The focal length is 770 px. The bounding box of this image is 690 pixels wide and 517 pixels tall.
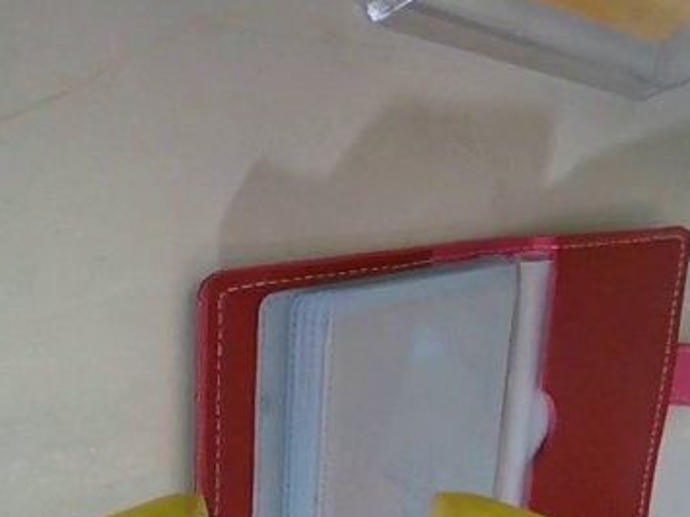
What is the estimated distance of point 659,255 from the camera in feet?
0.735

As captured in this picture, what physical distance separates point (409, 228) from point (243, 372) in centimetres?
5.2

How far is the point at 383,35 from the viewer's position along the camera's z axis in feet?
0.511

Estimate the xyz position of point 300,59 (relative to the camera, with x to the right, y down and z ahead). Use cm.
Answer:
(-0.9, -3.8, 14.5)

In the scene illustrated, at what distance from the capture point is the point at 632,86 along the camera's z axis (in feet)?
0.699

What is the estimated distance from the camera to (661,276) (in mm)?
227

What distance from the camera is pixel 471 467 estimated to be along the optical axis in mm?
183

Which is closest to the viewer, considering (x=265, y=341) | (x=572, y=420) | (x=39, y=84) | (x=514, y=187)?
(x=39, y=84)

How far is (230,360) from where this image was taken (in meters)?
0.141

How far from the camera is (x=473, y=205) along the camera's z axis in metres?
0.183

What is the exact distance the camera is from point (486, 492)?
0.620 ft

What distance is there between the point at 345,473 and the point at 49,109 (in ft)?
0.299

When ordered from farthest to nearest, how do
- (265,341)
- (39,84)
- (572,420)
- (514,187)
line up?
(572,420), (514,187), (265,341), (39,84)

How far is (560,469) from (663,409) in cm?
4.5

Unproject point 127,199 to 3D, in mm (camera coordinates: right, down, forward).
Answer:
(-37, -10, 129)

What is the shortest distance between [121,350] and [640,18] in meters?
0.152

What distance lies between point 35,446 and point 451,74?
0.113 metres

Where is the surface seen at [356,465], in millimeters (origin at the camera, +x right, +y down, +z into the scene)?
(2, 43, 159)

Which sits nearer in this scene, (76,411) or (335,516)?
(76,411)

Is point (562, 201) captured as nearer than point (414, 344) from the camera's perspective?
No

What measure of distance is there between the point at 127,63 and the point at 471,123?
8.4 cm

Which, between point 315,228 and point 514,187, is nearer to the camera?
point 315,228

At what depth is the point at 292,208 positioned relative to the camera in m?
0.150
